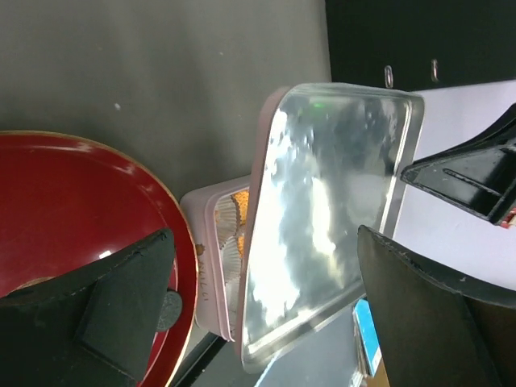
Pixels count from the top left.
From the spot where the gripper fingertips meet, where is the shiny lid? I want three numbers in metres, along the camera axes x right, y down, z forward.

[0.046, -0.053, 0.056]

